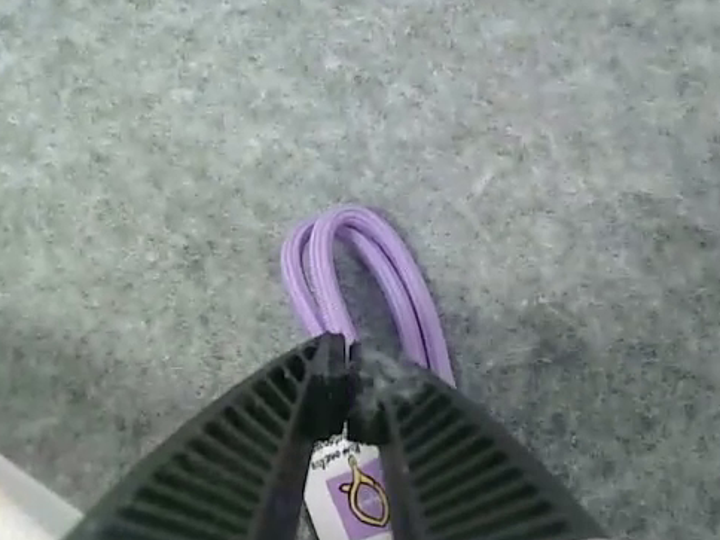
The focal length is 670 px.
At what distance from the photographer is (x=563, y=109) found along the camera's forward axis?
18.3 cm

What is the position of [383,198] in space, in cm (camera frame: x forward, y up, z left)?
(17.8, 1.9, -0.6)

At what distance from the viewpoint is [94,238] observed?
182mm

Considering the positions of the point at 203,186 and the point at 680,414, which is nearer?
the point at 680,414

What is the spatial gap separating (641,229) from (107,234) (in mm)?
139

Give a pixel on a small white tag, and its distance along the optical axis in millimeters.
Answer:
(351, 494), 148 millimeters

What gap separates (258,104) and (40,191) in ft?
0.208

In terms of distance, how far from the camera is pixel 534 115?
0.183 m

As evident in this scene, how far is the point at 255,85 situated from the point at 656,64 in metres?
0.116

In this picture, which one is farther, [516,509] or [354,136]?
[354,136]

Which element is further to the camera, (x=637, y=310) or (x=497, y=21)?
(x=497, y=21)

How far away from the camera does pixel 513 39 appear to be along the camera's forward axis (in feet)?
0.635

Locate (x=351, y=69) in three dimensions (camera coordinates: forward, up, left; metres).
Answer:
(0.195, 0.059, 0.002)

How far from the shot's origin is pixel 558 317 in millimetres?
161

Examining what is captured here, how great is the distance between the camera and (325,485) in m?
0.149

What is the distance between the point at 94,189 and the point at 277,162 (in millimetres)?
50

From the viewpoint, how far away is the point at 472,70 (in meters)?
0.191

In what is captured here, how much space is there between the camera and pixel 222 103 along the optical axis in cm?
19.4
